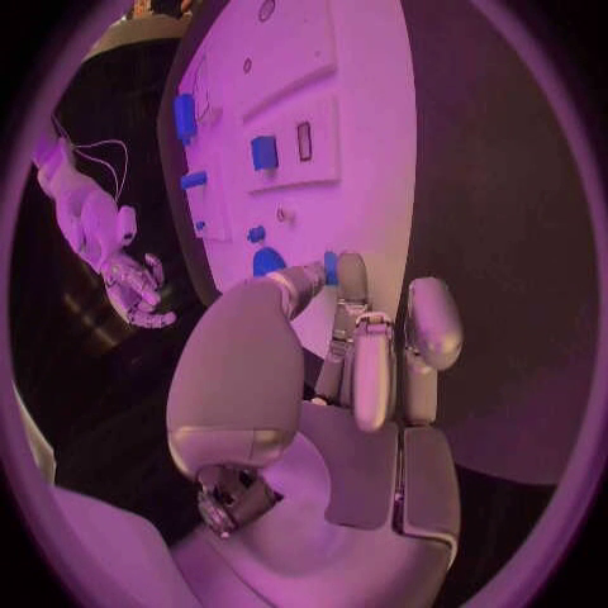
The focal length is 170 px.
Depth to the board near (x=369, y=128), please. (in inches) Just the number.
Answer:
3.3
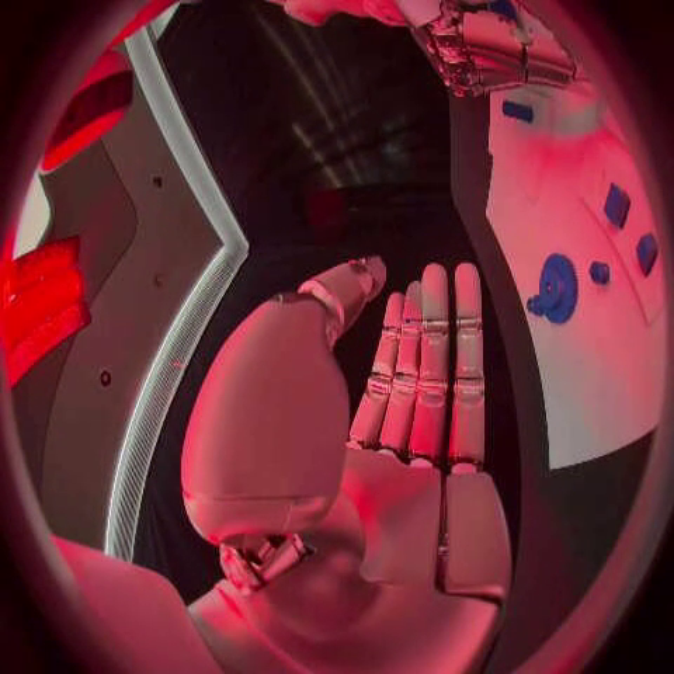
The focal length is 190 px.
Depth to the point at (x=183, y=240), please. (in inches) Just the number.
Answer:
46.2
